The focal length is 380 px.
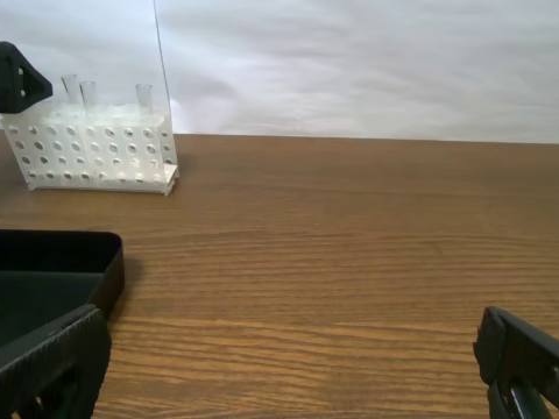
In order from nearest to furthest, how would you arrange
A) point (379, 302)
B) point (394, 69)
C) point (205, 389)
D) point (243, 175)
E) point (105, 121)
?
point (205, 389) → point (379, 302) → point (105, 121) → point (243, 175) → point (394, 69)

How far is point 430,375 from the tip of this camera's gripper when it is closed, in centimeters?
21.9

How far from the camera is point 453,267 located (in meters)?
0.367

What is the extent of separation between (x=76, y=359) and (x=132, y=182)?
16.29 inches

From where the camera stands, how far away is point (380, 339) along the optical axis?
0.296 m

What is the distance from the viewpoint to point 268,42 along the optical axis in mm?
550

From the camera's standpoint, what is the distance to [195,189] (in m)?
0.487

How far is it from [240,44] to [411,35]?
0.245 meters

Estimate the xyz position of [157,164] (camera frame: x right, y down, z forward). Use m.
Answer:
(-0.143, -0.053, 0.455)

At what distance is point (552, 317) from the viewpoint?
0.313 m

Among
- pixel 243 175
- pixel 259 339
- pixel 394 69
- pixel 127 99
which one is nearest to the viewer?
pixel 259 339

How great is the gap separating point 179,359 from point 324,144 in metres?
0.412

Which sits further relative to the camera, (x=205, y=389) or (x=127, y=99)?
(x=127, y=99)

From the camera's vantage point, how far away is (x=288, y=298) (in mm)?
332

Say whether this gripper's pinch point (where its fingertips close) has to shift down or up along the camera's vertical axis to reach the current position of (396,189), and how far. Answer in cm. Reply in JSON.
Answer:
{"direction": "up", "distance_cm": 5.8}

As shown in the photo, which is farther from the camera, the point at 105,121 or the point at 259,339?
the point at 105,121

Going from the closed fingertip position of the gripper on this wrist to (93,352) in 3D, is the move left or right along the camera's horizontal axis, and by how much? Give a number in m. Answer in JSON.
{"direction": "left", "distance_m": 0.049}

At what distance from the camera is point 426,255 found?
1.251 feet

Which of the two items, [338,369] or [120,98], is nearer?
[338,369]

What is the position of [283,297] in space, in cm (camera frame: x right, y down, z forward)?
(0.4, 7.7, 33.3)

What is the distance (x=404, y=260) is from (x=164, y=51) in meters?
0.447

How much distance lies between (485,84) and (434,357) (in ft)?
1.513

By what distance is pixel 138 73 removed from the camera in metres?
0.581

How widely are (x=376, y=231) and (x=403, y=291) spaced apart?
0.300 feet

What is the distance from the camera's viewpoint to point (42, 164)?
47.3 cm

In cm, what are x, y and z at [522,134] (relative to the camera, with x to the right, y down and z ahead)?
(39.8, -12.3, 61.0)

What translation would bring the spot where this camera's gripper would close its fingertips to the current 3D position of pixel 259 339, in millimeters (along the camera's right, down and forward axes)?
(-19, 69, 196)
